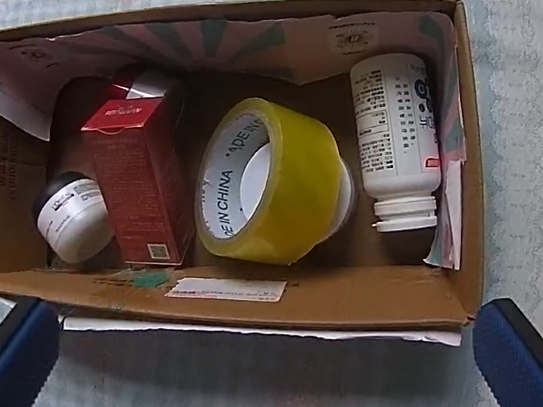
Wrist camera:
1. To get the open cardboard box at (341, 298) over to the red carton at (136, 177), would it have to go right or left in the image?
left
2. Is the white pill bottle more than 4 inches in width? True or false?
false
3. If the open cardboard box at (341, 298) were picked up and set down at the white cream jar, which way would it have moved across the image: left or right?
left
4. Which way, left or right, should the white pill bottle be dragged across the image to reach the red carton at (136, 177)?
left
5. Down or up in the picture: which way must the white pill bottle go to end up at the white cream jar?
down
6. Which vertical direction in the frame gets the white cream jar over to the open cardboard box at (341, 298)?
down
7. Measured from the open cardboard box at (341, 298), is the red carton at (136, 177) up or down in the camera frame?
up
